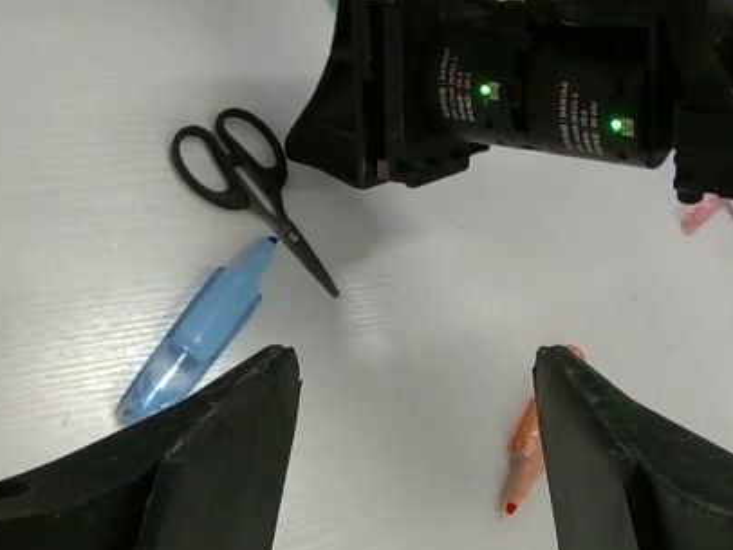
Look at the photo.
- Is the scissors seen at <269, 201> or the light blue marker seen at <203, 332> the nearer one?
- The light blue marker
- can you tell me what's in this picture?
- a robot's black gripper fingers reach over a white table with scissors and some markers on it, while another black robot arm comes in from the top right.
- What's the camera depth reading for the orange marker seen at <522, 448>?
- 385mm
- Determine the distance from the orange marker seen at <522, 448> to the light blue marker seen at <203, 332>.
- 183mm
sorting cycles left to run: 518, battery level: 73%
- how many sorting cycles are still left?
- 518 cycles
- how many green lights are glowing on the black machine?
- there are two green lights.
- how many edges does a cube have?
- 12 edges
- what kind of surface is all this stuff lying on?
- it's all on a white tabletop with a faint grain.
